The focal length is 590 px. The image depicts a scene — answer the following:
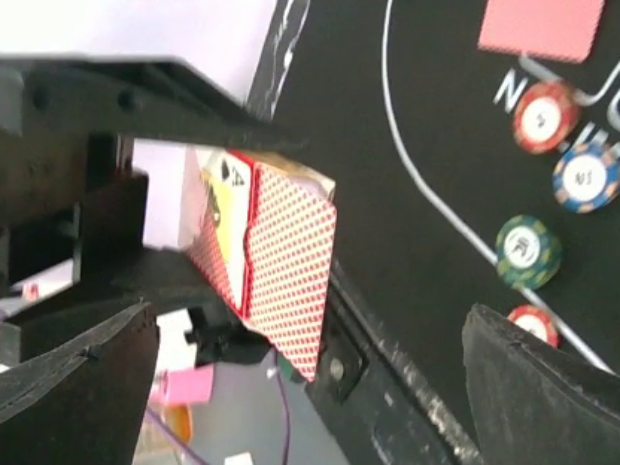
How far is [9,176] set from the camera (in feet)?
0.679

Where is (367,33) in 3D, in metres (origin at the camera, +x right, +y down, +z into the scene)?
(0.052, -0.180, 0.530)

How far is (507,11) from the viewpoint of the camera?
402 mm

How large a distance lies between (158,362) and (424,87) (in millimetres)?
332

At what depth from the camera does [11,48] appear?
613 mm

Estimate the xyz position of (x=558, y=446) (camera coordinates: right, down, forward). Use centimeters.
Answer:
(3.8, 3.3, 8.9)

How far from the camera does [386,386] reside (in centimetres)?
54.1

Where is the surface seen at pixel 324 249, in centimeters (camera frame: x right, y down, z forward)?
(0.5, 0.6, 19.2)

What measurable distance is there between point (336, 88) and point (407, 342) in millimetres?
253

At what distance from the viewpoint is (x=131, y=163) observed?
0.926 ft

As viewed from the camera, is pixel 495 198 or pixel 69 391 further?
pixel 495 198

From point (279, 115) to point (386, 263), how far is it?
0.766ft

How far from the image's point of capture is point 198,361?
0.544 metres

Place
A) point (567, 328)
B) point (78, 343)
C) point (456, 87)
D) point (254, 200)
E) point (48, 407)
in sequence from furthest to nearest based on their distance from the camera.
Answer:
point (456, 87), point (567, 328), point (254, 200), point (78, 343), point (48, 407)

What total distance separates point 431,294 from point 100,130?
1.097 feet

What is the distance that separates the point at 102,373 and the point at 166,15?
63.2 centimetres

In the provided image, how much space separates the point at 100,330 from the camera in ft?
0.390

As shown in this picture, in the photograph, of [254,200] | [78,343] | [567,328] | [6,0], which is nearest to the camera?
[78,343]

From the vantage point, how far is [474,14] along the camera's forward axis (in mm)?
431

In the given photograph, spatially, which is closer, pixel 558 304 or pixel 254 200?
pixel 254 200

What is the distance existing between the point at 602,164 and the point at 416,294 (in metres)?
0.198

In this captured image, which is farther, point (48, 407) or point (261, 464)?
point (261, 464)

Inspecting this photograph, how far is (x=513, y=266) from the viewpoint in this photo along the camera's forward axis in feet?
1.274
